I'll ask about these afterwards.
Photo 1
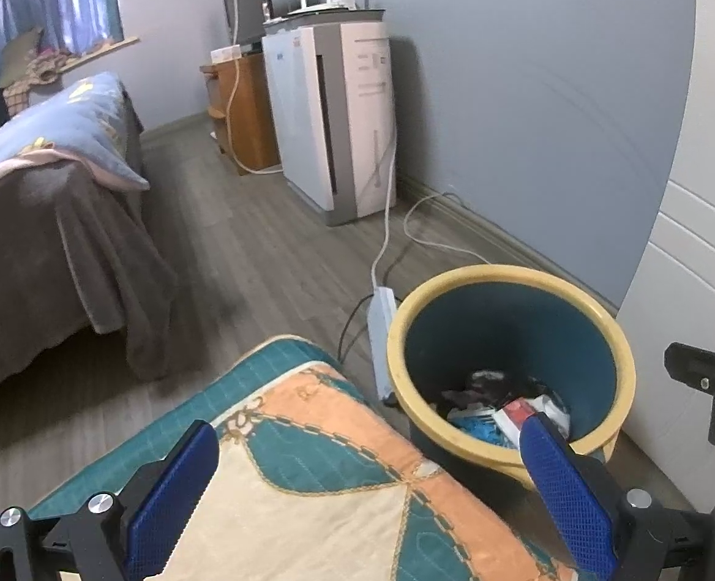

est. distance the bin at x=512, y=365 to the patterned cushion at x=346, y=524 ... 35 cm
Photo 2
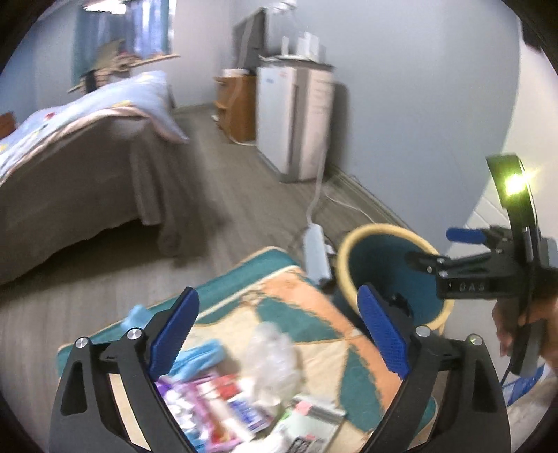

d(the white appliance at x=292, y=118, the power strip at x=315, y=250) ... 57 cm
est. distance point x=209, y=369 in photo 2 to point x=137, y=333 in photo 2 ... 21 cm
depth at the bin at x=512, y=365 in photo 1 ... 50 cm
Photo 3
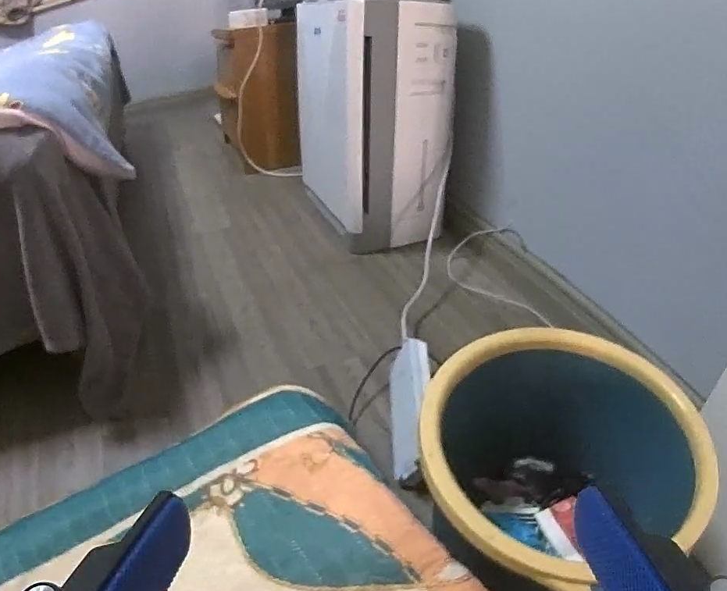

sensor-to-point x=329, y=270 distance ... 103 cm
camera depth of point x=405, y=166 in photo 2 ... 68 cm
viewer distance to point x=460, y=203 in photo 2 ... 50 cm
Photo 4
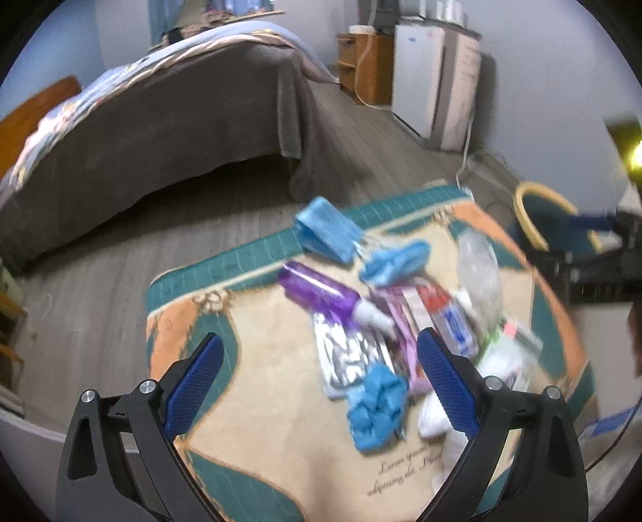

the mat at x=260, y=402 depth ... 20 cm
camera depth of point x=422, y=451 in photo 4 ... 16 cm
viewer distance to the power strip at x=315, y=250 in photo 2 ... 66 cm
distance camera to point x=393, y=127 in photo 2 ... 66 cm
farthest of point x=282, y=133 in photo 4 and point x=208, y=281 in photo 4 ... point x=282, y=133 in photo 4
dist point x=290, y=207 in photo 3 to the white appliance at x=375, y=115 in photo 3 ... 46 cm
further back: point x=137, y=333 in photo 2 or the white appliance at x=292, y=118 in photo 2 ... the white appliance at x=292, y=118 in photo 2
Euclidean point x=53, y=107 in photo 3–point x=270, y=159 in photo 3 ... 102 cm
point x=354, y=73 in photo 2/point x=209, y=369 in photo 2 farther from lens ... point x=354, y=73 in photo 2
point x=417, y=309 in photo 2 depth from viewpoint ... 41 cm
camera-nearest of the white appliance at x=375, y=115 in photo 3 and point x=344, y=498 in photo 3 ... point x=344, y=498 in photo 3
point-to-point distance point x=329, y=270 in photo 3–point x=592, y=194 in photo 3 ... 56 cm
